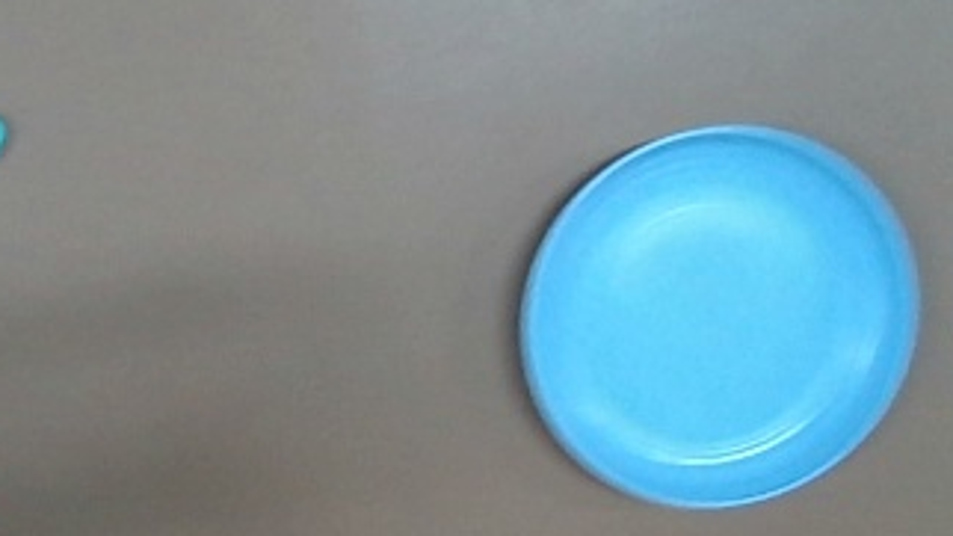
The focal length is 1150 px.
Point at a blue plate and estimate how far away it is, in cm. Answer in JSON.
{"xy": [717, 324], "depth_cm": 60.1}
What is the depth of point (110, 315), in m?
0.61
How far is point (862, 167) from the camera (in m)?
0.59
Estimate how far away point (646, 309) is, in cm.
60.1
